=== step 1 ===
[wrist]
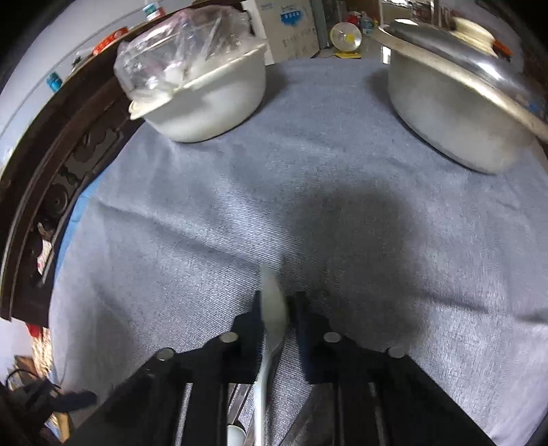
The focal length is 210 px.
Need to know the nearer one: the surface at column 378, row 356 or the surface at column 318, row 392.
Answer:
the surface at column 378, row 356
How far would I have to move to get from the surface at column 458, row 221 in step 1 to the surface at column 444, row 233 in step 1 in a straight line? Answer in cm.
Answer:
2.1 cm
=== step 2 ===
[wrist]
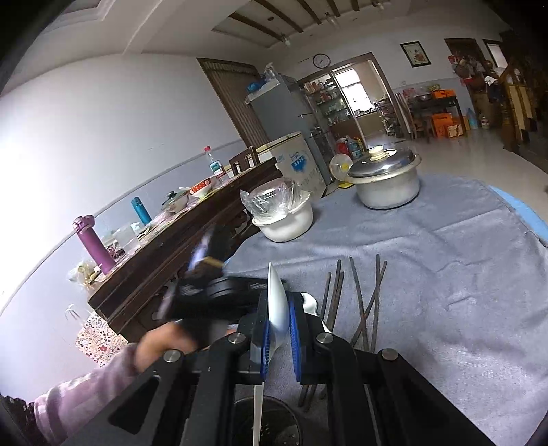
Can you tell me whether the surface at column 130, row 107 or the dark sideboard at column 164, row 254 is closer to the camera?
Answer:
the dark sideboard at column 164, row 254
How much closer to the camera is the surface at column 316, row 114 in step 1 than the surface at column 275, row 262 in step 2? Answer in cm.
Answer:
32.6 cm
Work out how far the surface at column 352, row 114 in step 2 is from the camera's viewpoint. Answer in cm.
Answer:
378.7 cm
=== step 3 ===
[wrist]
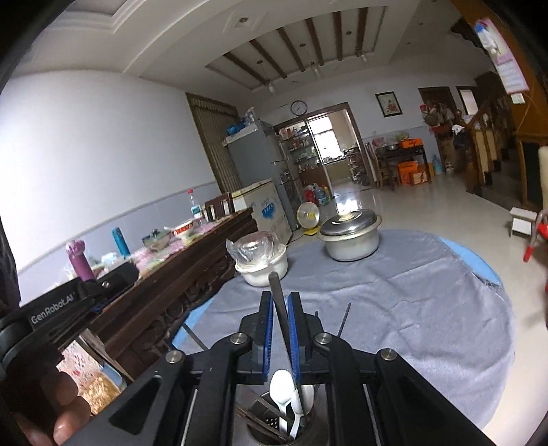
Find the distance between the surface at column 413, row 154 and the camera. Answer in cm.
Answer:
322.6 cm
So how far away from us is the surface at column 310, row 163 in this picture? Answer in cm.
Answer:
466.5 cm
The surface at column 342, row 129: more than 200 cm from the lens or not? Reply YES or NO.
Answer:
YES
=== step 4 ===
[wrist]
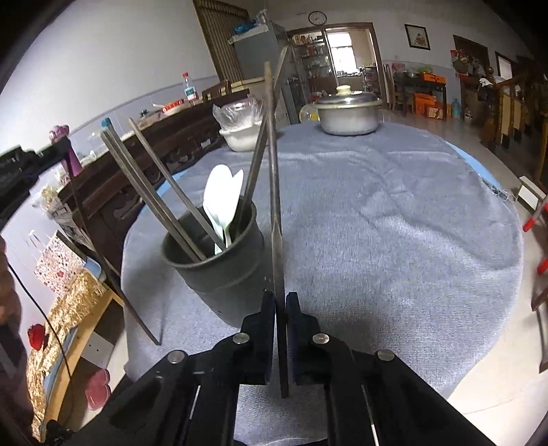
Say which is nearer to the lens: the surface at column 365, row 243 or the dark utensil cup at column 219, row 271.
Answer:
the dark utensil cup at column 219, row 271
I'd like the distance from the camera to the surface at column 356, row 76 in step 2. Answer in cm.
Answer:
328.5 cm
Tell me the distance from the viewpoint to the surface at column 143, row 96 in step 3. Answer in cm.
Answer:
157.2 cm
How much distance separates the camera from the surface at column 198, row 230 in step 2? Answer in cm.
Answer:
62.8 cm
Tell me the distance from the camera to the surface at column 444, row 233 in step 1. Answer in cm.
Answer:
11.7 cm
